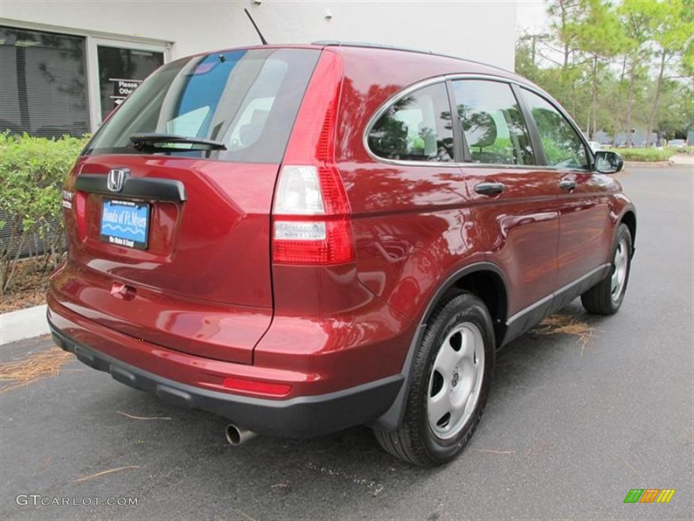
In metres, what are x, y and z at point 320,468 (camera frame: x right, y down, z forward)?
(-0.12, 0.96, 2.68)

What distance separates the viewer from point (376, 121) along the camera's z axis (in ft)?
7.41

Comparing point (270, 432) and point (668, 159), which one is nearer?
point (270, 432)

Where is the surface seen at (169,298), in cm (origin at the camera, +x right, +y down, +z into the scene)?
(-68, 15, 224)

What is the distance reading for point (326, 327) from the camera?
2.00 metres

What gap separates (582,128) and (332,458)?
49.1 metres

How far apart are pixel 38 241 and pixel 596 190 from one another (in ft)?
16.1

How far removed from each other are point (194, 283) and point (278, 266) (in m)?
0.37

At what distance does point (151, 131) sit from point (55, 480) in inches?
63.1

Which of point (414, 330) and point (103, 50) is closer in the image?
point (414, 330)

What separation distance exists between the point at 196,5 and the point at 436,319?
24.6 feet

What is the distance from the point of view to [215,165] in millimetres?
2109

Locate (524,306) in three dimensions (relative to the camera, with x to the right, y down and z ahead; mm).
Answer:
(993, 259, 3240)

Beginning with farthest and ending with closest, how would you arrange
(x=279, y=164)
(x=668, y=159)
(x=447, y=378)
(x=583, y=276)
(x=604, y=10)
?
(x=668, y=159) → (x=604, y=10) → (x=583, y=276) → (x=447, y=378) → (x=279, y=164)

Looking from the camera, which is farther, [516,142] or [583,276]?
[583,276]

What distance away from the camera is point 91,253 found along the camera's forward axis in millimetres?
2580

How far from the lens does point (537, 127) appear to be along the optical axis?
3.52m

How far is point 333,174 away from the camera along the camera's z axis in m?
2.03

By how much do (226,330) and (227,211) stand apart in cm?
42

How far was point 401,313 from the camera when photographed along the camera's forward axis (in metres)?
2.22

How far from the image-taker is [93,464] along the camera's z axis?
8.87ft

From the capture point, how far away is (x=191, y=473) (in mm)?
2631

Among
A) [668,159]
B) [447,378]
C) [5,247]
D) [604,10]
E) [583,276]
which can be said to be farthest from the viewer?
[668,159]
